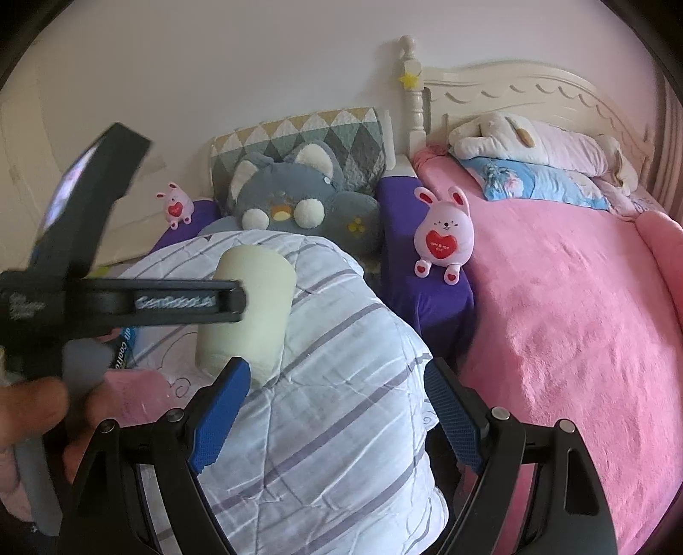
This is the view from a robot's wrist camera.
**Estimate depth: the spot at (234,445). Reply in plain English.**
The spot at (234,445) lies at roughly 16.4 cm from the camera.

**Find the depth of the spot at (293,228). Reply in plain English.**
In camera coordinates, the spot at (293,228) has a depth of 77.5 cm.

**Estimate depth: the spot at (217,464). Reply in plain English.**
Looking through the camera, the spot at (217,464) is about 15.2 cm away.

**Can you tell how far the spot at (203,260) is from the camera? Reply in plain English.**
The camera sees the spot at (203,260) at a depth of 34.4 cm.

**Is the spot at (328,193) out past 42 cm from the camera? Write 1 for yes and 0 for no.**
1

